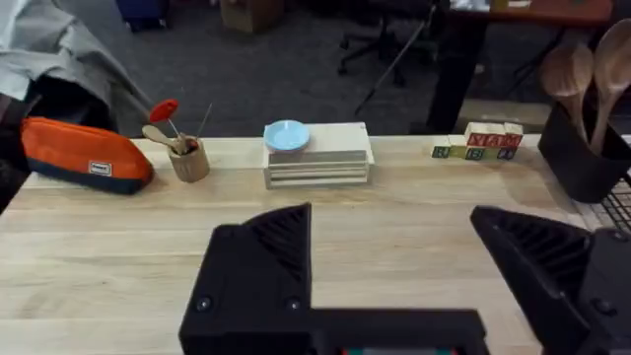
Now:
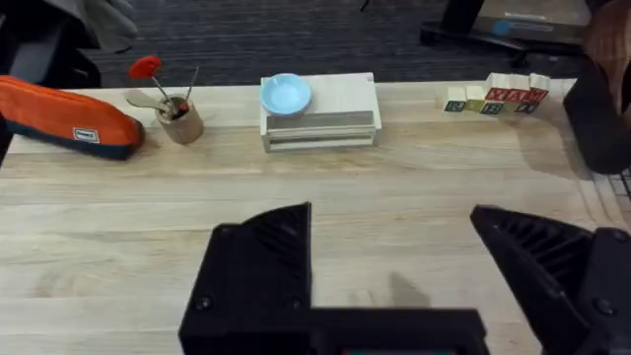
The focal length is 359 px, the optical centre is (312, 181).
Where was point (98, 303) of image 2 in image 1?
[83, 324]
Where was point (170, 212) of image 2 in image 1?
[169, 239]
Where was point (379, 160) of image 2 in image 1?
[373, 196]
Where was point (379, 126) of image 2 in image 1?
[371, 162]
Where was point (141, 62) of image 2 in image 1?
[161, 105]
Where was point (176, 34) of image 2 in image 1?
[187, 131]
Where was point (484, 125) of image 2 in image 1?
[469, 168]
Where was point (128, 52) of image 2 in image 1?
hidden
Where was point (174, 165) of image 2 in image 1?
[178, 199]
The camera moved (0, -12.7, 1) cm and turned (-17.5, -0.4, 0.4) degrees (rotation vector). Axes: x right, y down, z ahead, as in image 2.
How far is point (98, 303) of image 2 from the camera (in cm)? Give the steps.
In image 1: (83, 324)
Lens distortion: small
Without the rotation = (83, 324) rotated by (17.5, 0.4, -0.4) degrees = (103, 209)
Parallax in y = 209 − 303 = -94 px
Pixels from centre = 209 − 181 = 28 px
Depth = (focal length × move down − pixels from centre × move ahead) ÷ parallax = (359 × (-12.7) − 28 × 1) ÷ (-94) = (-4559.3 − 28) ÷ (-94) = -4587.3 ÷ (-94) = 48.8 cm
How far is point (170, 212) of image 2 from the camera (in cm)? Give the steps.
In image 1: (169, 239)
Lens distortion: small
Without the rotation = (169, 239) rotated by (17.5, 0.4, -0.4) degrees = (172, 129)
Parallax in y = 129 − 212 = -83 px
Pixels from centre = 129 − 181 = -52 px
Depth = (focal length × move down − pixels from centre × move ahead) ÷ parallax = (359 × (-12.7) − (-52) × 1) ÷ (-83) = (-4559.3 − (-52)) ÷ (-83) = -4507.3 ÷ (-83) = 54.3 cm
